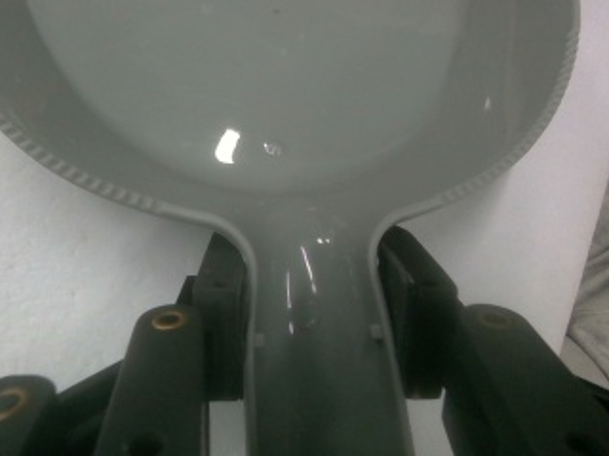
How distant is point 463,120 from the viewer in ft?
0.40

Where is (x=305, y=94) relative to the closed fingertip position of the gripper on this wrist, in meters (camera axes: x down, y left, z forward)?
(-0.046, -0.001, 0.006)

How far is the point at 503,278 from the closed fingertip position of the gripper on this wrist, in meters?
0.06

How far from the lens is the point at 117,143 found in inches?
3.80

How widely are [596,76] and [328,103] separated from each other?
4.31 inches

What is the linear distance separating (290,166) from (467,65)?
0.07m

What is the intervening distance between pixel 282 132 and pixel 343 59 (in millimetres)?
34

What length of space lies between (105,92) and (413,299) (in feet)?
0.30

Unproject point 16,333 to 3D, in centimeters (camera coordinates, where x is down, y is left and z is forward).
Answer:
(2.7, 7.3, 9.8)

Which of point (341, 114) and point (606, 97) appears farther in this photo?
point (606, 97)

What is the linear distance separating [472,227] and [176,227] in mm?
90

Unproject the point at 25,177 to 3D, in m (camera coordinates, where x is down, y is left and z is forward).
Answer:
(-0.014, 0.079, 0.110)

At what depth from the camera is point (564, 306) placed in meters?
0.13

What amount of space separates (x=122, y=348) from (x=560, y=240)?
0.14 meters

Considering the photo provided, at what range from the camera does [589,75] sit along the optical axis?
16.0 centimetres

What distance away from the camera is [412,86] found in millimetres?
129

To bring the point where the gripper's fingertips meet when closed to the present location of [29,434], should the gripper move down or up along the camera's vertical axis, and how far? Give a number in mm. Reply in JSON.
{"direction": "down", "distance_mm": 18}

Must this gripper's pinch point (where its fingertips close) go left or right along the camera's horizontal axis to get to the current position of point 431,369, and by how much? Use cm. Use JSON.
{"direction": "right", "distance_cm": 2.3}

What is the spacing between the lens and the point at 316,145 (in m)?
0.11

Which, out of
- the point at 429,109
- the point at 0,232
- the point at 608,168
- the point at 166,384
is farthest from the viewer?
the point at 608,168

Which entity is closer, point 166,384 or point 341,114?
point 166,384

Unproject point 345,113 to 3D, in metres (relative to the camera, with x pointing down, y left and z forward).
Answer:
(-0.033, -0.011, 0.120)

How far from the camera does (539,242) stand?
0.14m

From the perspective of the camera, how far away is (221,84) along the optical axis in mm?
115

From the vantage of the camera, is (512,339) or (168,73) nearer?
(512,339)

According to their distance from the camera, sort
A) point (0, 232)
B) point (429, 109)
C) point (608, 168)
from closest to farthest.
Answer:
point (0, 232), point (429, 109), point (608, 168)

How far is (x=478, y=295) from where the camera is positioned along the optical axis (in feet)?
0.41
